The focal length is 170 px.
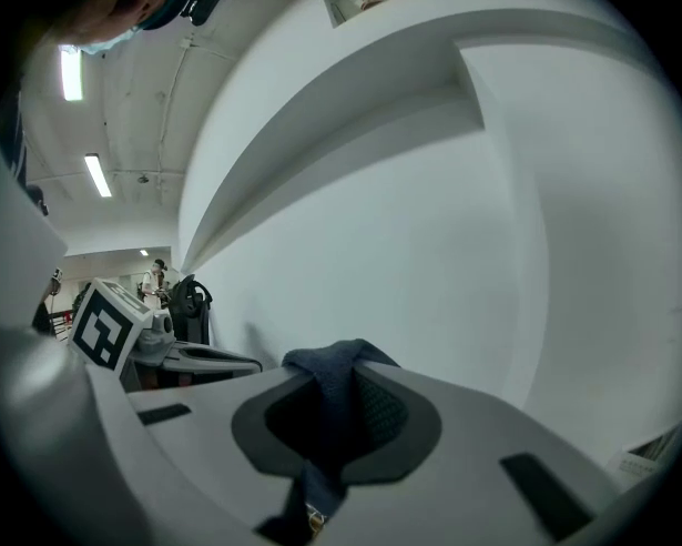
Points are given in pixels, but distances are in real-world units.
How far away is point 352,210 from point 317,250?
154 millimetres

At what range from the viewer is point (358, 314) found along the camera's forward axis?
41.5cm

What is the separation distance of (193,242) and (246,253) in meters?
0.923

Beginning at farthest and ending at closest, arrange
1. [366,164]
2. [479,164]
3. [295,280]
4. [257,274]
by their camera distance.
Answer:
1. [257,274]
2. [295,280]
3. [366,164]
4. [479,164]

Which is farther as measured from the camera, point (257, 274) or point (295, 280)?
point (257, 274)

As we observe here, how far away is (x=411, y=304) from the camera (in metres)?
0.330

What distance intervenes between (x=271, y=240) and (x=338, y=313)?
40.0 centimetres

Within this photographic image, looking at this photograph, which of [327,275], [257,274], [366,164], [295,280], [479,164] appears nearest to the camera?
[479,164]

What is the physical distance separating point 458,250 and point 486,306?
0.116 m

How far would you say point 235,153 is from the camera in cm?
44.1

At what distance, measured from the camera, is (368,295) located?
39.2 centimetres

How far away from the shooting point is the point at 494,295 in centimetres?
23.3

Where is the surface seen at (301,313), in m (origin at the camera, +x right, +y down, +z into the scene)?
(-0.139, 0.141, 0.563)

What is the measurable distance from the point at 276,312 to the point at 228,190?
1.848 feet

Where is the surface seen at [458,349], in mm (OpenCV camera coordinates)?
(235, 150, 275)

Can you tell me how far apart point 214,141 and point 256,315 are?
99.8cm

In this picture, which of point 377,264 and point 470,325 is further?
point 377,264

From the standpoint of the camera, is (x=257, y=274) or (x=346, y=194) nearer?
(x=346, y=194)

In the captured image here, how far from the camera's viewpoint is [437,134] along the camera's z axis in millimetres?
256

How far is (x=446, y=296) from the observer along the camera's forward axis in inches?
11.31

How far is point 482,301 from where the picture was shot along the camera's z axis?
0.807 ft

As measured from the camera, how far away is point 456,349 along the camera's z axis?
0.912 ft

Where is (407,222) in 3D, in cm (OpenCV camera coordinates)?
(13.5, -10.3, 32.1)
